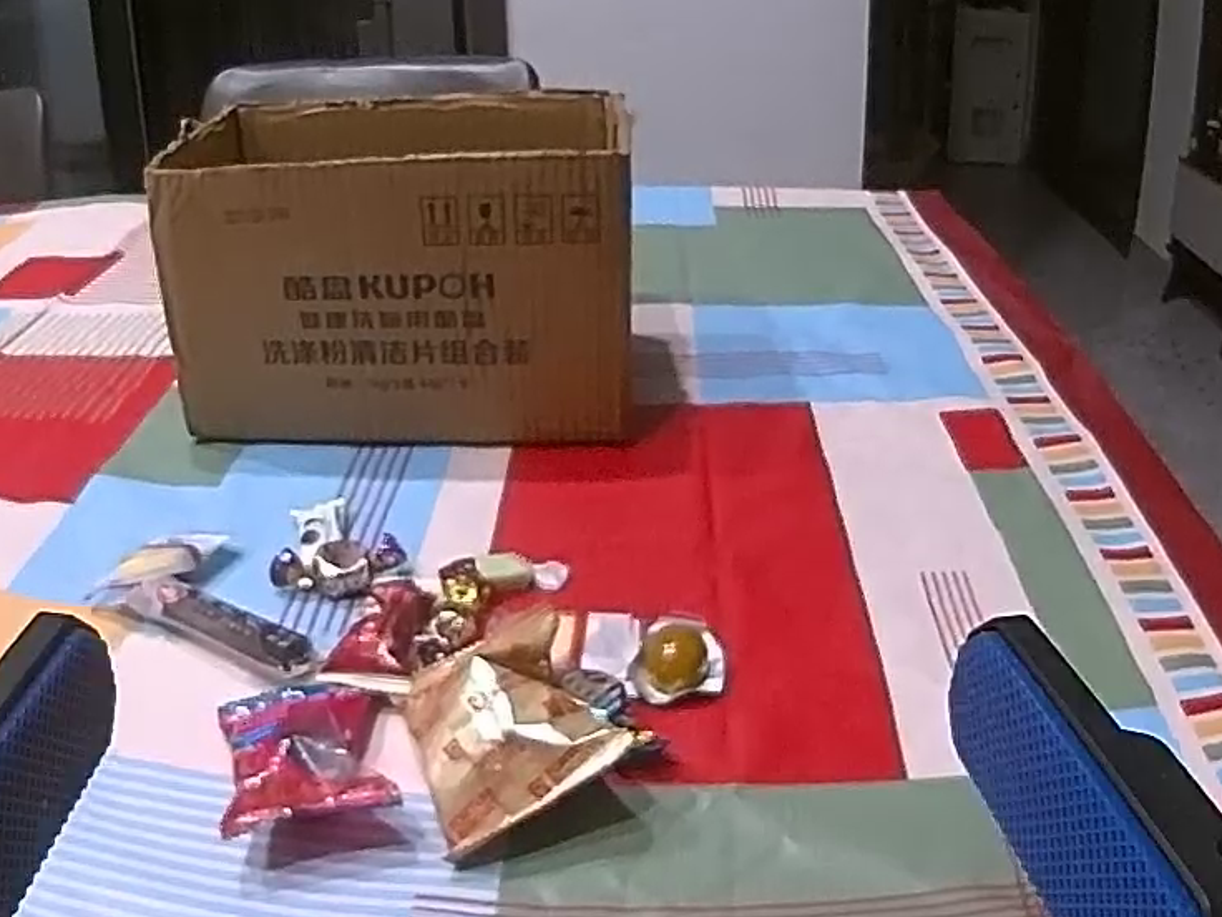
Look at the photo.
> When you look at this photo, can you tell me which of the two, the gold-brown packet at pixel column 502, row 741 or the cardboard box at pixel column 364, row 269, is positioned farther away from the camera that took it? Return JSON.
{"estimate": "cardboard box"}
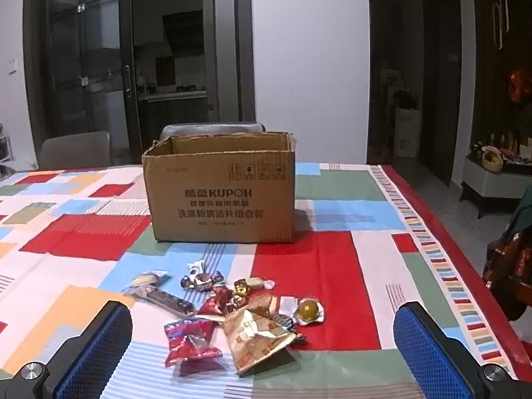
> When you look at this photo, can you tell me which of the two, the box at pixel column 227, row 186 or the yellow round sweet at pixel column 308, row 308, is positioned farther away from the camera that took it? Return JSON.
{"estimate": "box"}
